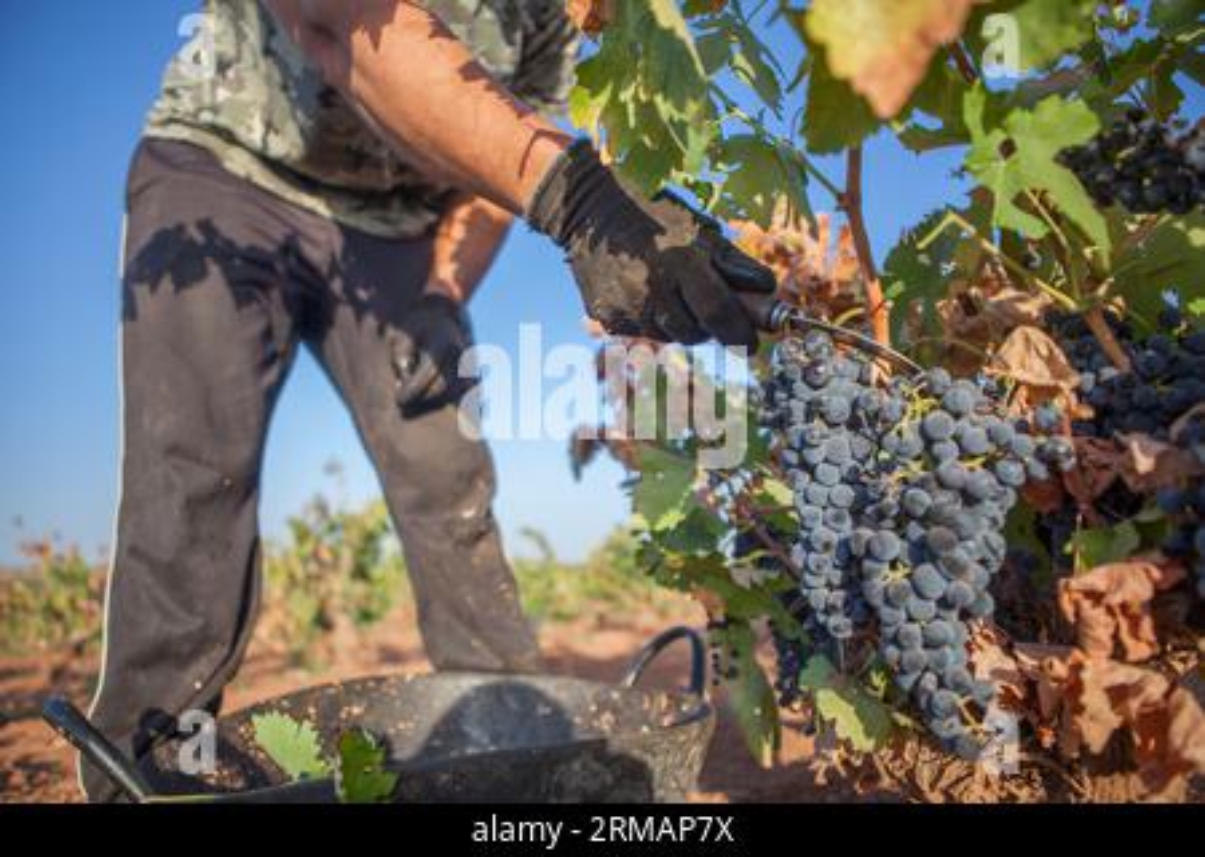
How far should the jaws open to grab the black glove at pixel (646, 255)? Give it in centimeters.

11.1 cm

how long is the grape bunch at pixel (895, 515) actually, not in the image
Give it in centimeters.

29.1 cm

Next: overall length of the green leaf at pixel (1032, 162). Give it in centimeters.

12.6 cm

